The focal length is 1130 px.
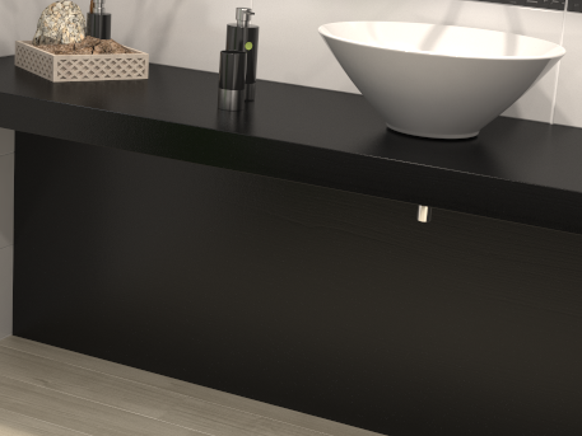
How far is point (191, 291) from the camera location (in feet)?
10.3

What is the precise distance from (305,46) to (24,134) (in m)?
0.86

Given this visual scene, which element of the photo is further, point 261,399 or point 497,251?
point 261,399

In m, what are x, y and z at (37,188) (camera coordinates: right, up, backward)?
(-0.72, 0.09, -3.28)

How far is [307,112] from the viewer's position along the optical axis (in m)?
2.68

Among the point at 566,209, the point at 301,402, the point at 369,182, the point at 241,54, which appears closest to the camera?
the point at 566,209

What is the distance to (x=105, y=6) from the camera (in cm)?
327

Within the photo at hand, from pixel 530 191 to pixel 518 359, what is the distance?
72 cm

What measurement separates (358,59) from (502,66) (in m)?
0.30

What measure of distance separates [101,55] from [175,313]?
29.6 inches

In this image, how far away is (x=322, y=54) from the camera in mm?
2996

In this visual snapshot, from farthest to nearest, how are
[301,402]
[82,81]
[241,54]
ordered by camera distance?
[301,402]
[82,81]
[241,54]

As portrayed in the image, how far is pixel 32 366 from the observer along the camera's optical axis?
324 centimetres

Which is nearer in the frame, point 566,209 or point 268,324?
point 566,209

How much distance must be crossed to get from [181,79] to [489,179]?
1.11 m

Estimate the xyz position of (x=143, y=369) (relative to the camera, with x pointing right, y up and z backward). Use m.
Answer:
(-0.42, -0.43, -3.26)

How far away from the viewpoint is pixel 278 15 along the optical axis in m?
3.03

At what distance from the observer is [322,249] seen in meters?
2.92

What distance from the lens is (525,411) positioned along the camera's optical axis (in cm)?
277

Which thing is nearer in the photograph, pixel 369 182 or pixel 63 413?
pixel 369 182

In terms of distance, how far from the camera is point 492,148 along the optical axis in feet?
7.99

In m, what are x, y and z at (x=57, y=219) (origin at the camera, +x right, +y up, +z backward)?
(-0.66, 0.00, -3.28)

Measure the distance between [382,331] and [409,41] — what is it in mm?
741
